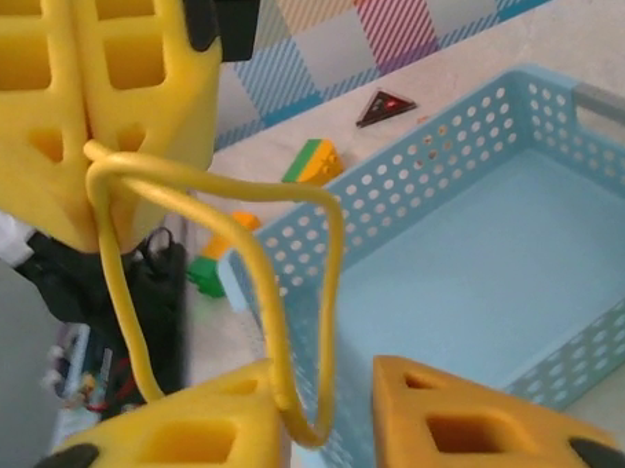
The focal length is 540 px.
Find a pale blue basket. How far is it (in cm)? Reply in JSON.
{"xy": [523, 249], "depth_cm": 40.5}
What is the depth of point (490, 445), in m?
0.071
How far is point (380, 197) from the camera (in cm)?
44.4
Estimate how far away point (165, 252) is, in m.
0.557
